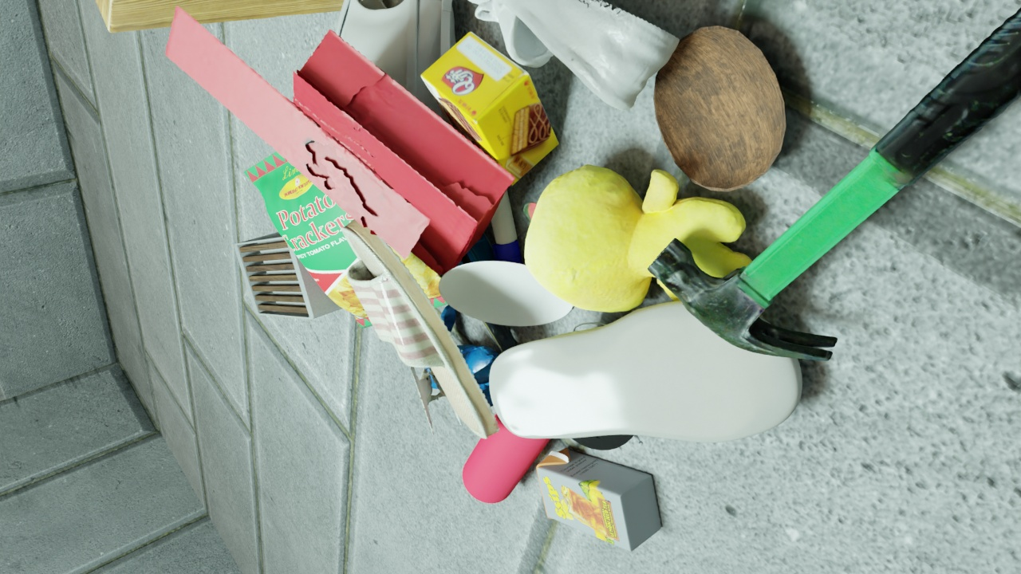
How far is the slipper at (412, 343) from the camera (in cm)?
73.0
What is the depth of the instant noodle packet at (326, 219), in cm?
88.7
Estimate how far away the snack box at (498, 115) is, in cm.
65.3
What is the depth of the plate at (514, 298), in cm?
72.7
